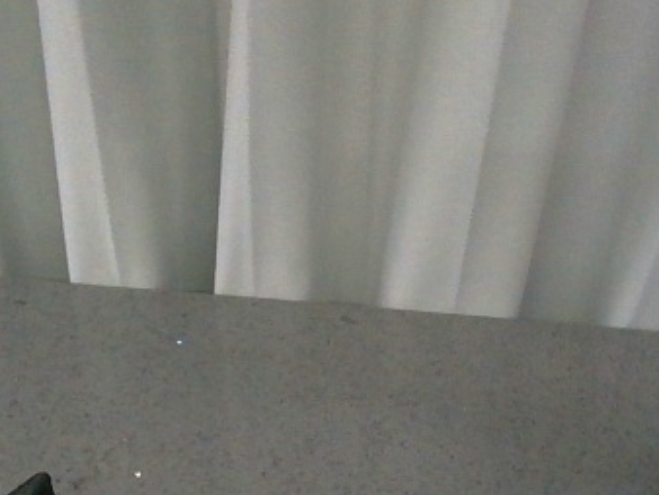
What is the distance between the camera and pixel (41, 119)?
65.5cm

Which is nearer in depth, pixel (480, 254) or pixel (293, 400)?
Pixel (293, 400)

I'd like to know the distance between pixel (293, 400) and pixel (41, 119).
31.8cm

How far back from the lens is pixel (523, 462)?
50.9cm

